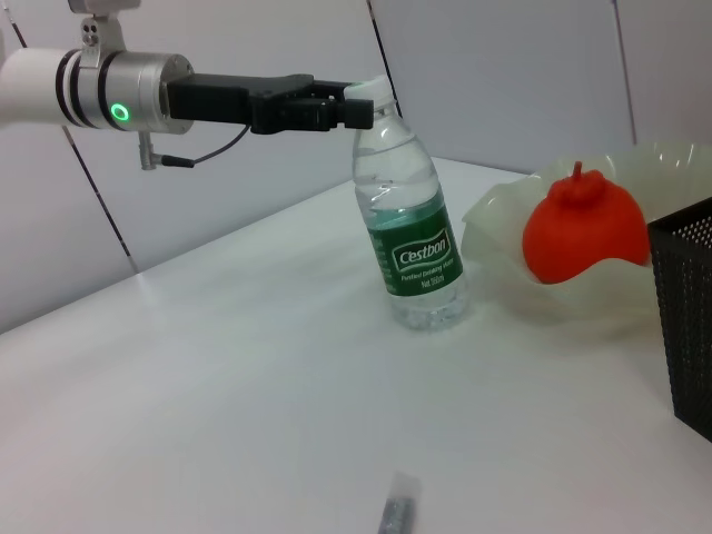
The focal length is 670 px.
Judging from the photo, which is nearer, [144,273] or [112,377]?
[112,377]

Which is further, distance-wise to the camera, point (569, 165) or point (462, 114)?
point (462, 114)

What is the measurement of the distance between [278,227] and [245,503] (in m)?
0.482

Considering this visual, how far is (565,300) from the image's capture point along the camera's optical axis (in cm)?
44.1

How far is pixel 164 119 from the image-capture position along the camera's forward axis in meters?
0.471

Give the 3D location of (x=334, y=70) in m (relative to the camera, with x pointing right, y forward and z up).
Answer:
(-0.037, 0.865, 0.253)

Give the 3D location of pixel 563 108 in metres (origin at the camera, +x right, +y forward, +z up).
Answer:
(0.187, 0.636, 0.150)

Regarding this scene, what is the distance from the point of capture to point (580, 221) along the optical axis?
46.7 cm

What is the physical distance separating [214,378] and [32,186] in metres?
0.397

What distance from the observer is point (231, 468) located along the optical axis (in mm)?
419

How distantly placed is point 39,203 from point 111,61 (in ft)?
1.229

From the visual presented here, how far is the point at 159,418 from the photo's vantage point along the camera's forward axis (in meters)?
0.500

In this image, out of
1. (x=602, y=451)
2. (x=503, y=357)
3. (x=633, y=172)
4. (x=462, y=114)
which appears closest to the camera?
(x=602, y=451)

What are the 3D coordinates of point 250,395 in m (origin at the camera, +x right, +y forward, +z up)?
(-0.082, 0.491, -0.093)

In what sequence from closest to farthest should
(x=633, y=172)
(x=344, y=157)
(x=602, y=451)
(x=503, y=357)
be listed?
(x=602, y=451) < (x=503, y=357) < (x=633, y=172) < (x=344, y=157)

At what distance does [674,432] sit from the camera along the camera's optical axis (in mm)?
339

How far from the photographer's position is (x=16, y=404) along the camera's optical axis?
0.598 metres

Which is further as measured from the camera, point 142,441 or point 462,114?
point 462,114

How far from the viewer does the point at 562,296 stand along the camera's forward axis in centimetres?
43.4

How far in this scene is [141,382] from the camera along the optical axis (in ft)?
1.843

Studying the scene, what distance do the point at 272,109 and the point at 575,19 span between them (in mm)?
295

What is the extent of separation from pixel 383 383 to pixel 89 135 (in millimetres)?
515

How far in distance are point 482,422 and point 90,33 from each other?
14.28 inches
